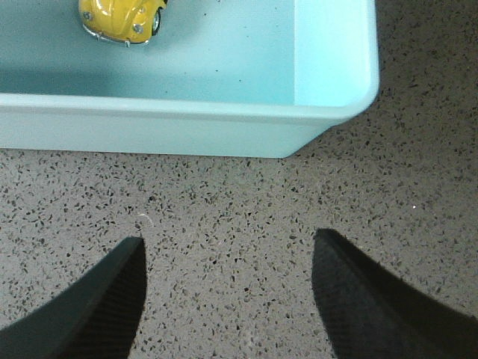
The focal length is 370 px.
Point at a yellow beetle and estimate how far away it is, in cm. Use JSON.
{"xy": [122, 19], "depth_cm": 21.4}
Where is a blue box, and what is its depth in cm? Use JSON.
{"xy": [328, 82], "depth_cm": 16.7}
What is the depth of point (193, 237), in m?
0.211
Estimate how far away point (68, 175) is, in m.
0.218
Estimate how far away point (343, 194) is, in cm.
21.8
